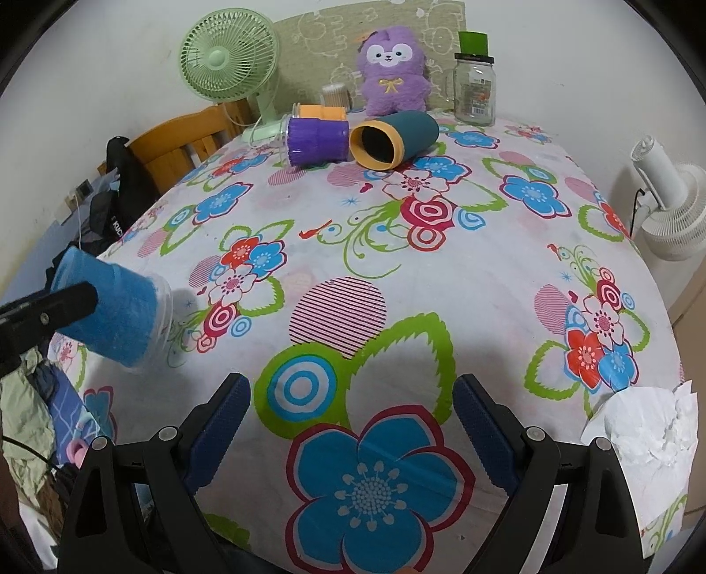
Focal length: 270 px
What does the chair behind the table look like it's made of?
It looks like wood.
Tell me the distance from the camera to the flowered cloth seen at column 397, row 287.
Around 16.9 centimetres
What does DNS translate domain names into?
IP addresses
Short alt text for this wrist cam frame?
Gripper over a floral-covered table with cups and a plush toy
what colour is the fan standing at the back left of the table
The fan is light green.
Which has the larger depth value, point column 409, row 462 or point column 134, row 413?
Point column 134, row 413
